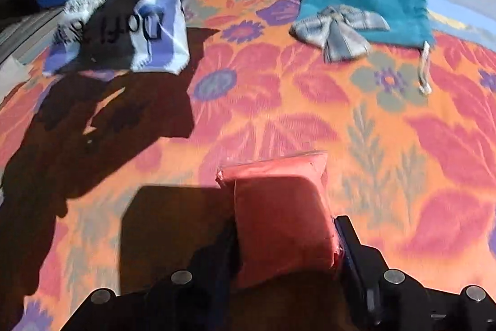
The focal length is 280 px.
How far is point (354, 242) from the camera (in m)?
0.098
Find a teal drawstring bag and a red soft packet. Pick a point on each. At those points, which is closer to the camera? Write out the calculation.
Teal drawstring bag: pixel (401, 9), depth ≈ 22.8 cm
Red soft packet: pixel (283, 216), depth ≈ 10.5 cm
Compare the depths: 10.5 < 22.8
Answer: red soft packet
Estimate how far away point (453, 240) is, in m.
0.118
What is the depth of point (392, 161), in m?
0.149
